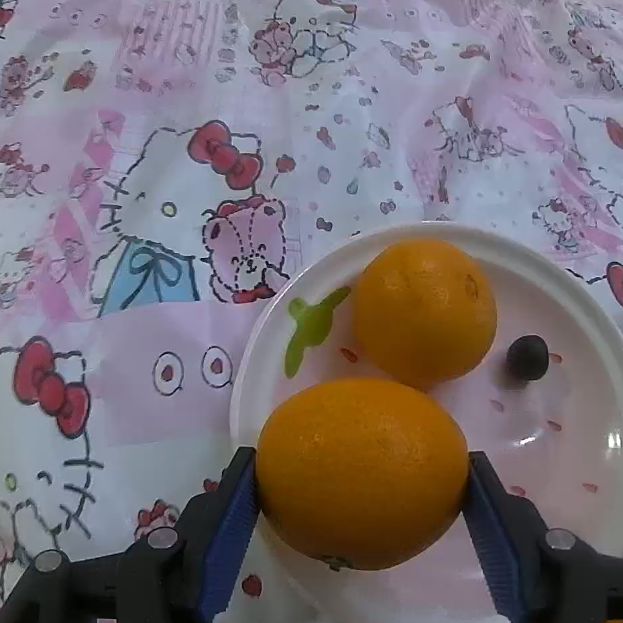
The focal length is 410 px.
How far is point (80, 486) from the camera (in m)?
0.137
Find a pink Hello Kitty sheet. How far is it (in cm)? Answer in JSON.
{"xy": [165, 127], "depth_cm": 21.6}
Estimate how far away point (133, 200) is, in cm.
19.1
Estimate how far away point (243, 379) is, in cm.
16.0
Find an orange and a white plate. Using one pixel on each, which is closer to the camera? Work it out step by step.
Orange: pixel (363, 466), depth ≈ 9.4 cm
White plate: pixel (567, 438), depth ≈ 19.1 cm
Comparison: 9.4 < 19.1
Closer to the camera: orange
